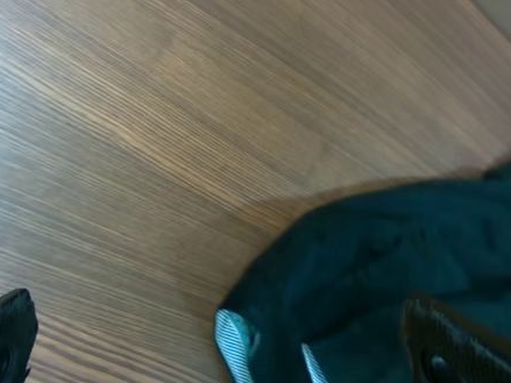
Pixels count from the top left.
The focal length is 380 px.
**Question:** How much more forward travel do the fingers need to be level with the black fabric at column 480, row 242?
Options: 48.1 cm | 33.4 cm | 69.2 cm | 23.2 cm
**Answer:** 23.2 cm

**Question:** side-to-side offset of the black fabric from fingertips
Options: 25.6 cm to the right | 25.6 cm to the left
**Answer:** 25.6 cm to the right

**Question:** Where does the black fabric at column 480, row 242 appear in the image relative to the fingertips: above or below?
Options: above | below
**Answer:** above

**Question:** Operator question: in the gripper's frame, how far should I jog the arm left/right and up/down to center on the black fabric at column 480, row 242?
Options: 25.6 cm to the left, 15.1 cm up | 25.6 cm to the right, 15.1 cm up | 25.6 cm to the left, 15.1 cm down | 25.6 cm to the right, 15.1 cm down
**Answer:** 25.6 cm to the right, 15.1 cm down

